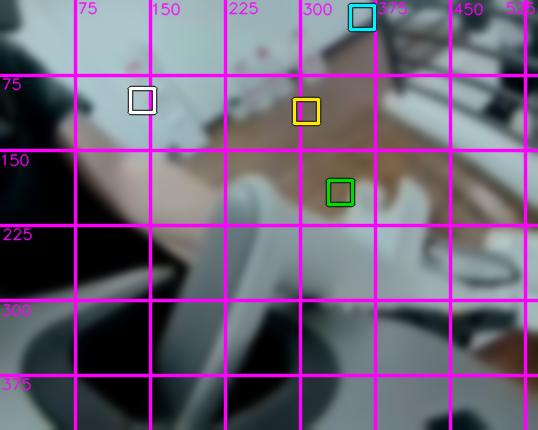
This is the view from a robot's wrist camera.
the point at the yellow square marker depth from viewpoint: 2.03 m
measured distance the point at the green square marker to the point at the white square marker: 1.80 m
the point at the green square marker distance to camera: 1.49 m
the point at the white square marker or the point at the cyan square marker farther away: the point at the cyan square marker
